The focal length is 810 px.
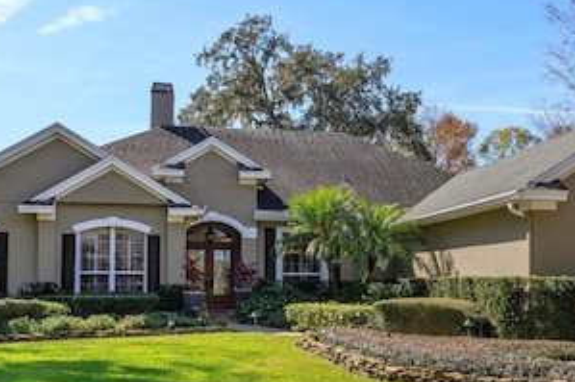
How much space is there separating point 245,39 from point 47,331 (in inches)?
1215

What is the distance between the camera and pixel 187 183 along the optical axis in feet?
81.1

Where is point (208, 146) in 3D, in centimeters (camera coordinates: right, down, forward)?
(-235, -133, 2475)

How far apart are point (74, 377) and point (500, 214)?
11660 mm

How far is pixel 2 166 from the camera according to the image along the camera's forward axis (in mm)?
22652

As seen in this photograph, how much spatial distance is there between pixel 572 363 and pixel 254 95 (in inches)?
1412

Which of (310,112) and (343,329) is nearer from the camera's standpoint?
(343,329)

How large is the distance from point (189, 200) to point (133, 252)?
253 centimetres

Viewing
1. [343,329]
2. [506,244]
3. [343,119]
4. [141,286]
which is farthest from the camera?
[343,119]

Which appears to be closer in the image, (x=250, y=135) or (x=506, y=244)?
(x=506, y=244)

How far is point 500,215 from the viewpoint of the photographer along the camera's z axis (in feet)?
63.3

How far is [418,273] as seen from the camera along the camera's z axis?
2516cm

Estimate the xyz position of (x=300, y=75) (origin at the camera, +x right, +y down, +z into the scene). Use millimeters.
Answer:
(780, -6416, 45286)

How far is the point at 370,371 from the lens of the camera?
11281 mm

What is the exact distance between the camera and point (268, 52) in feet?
151

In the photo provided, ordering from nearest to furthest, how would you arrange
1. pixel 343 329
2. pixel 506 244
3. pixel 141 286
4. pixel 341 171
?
pixel 343 329
pixel 506 244
pixel 141 286
pixel 341 171

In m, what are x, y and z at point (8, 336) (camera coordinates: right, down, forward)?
(-5.54, 2.92, 16.74)

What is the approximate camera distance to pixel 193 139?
2705cm

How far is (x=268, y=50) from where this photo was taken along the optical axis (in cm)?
4587

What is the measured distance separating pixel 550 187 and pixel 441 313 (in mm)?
3810

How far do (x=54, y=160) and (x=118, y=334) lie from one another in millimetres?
7396

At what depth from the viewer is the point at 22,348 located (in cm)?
1495

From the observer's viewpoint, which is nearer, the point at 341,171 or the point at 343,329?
the point at 343,329
